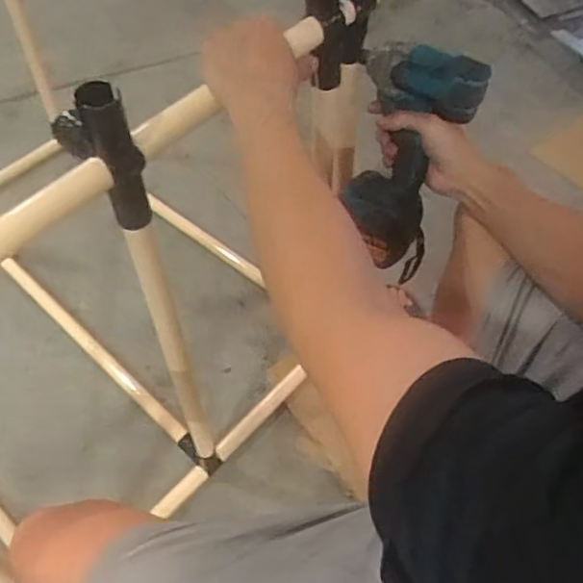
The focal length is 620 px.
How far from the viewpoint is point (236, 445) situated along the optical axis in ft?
3.473

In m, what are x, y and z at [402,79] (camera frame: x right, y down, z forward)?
(0.119, -0.228, 0.664)

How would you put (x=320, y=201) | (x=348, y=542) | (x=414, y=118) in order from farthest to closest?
(x=414, y=118) → (x=348, y=542) → (x=320, y=201)

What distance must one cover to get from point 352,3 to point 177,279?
740 millimetres

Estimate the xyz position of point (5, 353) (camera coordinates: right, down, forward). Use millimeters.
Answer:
(-522, 113, 1129)

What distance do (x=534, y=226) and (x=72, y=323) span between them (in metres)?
0.860

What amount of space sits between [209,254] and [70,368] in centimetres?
36.2

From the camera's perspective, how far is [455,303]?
815mm

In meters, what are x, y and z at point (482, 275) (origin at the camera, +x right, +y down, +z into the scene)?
(0.240, -0.020, 0.777)

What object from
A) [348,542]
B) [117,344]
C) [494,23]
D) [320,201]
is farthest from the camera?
[494,23]

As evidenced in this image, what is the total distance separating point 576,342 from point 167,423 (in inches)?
27.93

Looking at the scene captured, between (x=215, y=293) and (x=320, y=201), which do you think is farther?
(x=215, y=293)

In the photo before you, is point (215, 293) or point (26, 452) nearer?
point (26, 452)

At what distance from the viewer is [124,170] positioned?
0.500 meters

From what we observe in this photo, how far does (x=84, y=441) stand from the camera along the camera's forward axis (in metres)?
1.067

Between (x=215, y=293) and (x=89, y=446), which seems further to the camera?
(x=215, y=293)

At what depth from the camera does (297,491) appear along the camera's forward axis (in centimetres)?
103.8

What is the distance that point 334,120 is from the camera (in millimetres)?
733

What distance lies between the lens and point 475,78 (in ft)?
2.101

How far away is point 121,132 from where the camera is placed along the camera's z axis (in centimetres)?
47.6

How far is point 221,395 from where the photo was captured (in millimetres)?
1132

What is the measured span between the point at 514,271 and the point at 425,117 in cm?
19.3

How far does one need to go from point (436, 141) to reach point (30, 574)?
571 mm
